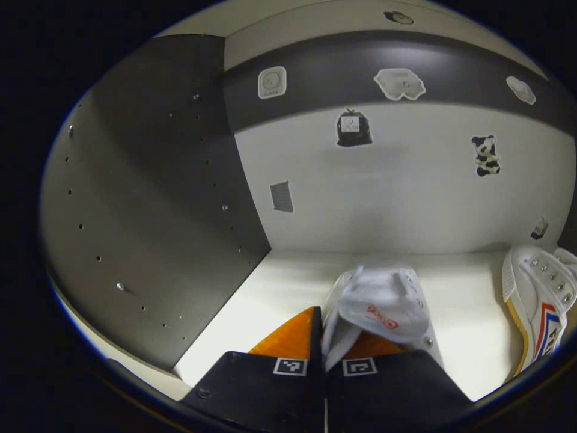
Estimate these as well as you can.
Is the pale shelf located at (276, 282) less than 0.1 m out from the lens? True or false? false
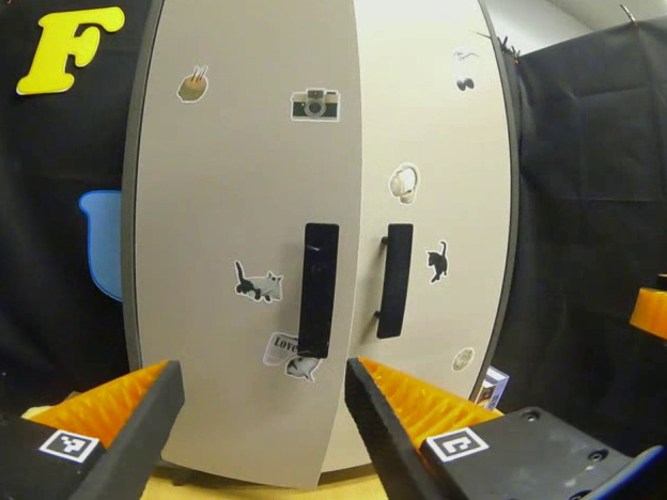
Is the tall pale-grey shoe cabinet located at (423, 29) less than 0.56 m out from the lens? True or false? true
